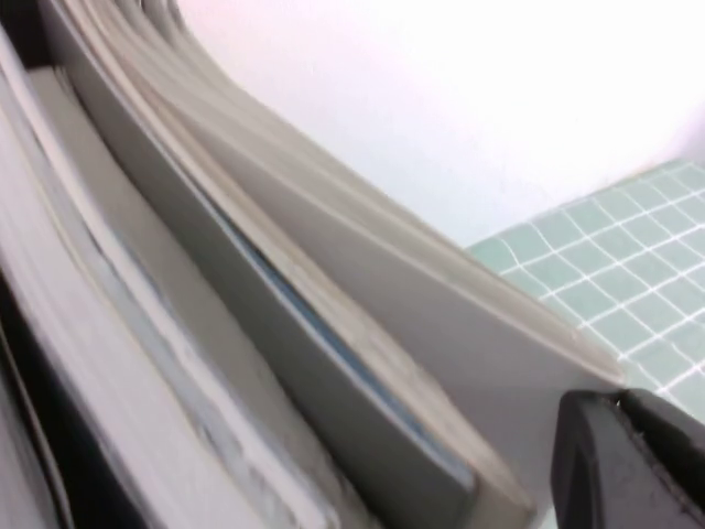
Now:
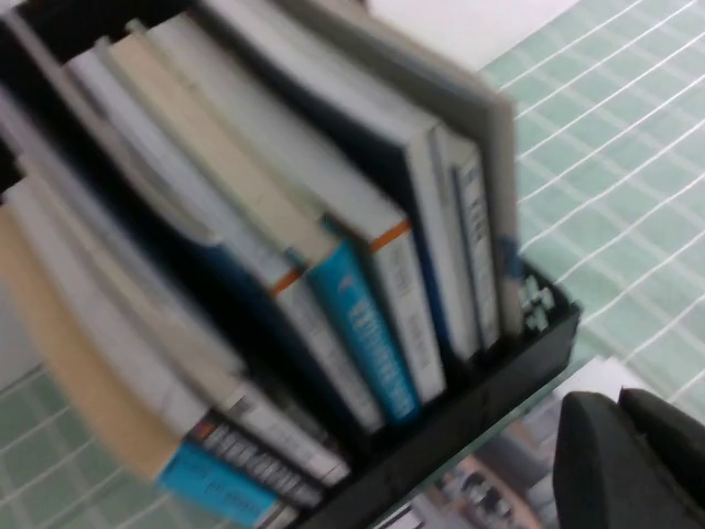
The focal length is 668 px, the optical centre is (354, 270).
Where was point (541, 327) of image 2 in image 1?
out of view
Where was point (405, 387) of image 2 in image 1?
out of view
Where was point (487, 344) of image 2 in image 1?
out of view
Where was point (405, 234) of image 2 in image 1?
out of view
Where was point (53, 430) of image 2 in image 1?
out of view
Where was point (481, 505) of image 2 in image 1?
out of view
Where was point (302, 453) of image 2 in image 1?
out of view
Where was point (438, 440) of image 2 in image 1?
out of view
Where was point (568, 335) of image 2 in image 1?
out of view
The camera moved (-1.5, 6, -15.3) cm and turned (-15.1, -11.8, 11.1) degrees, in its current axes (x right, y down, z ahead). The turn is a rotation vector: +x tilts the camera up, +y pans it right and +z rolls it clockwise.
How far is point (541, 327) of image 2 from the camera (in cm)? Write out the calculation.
In image 1: out of view, so can't triangulate
Estimated depth: about 46.5 cm
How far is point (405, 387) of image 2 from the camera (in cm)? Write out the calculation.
In image 1: out of view, so can't triangulate
Estimated depth: about 37.8 cm
